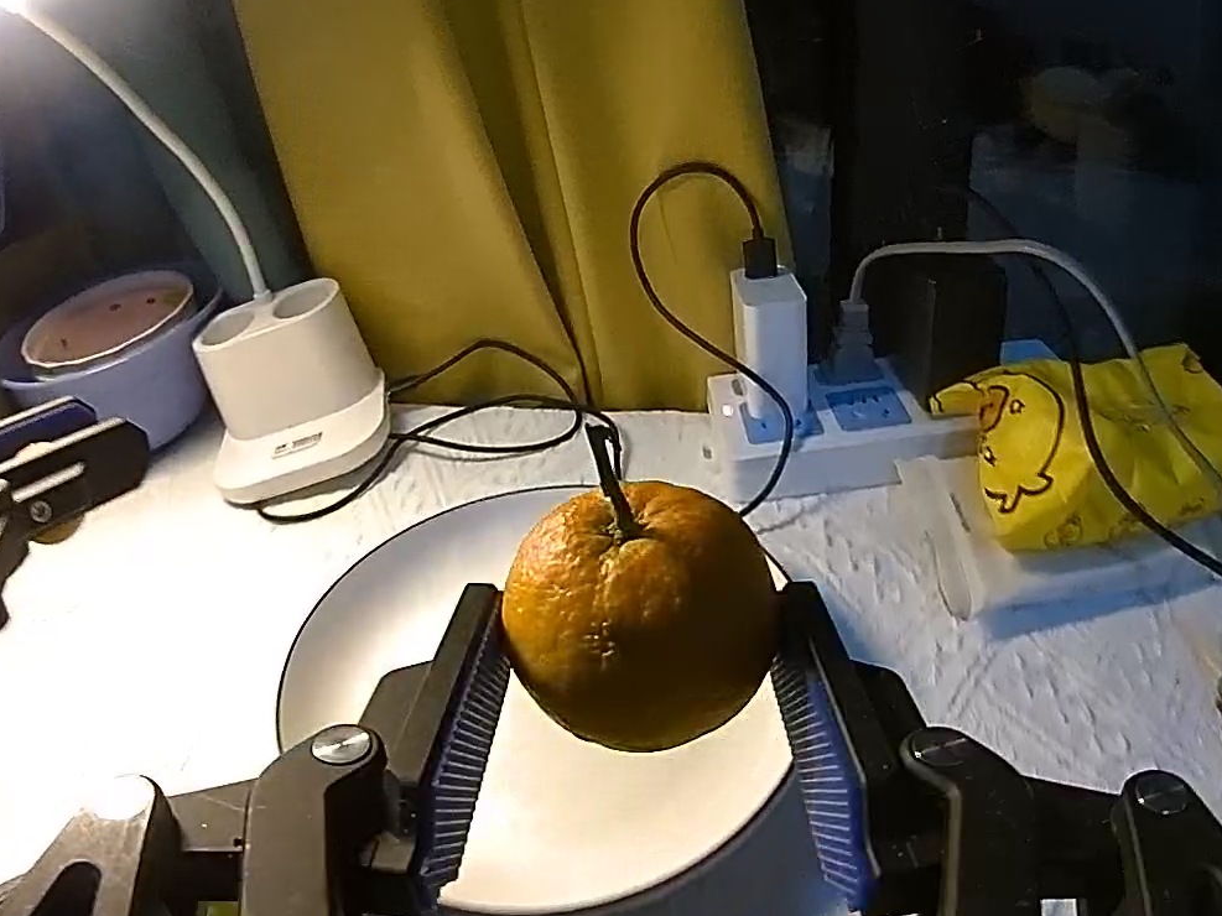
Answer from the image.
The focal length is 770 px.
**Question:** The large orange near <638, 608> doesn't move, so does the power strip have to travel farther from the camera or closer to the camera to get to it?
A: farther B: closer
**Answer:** B

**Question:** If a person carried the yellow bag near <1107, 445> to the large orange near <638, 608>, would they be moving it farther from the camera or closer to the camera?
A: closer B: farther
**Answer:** A

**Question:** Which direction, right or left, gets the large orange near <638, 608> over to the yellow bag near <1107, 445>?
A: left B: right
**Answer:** B

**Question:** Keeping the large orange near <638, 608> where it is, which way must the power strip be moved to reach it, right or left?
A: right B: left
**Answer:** B

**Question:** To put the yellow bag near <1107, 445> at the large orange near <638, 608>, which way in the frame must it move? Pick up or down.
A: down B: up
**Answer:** A

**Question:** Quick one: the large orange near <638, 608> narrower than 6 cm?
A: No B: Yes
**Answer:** B

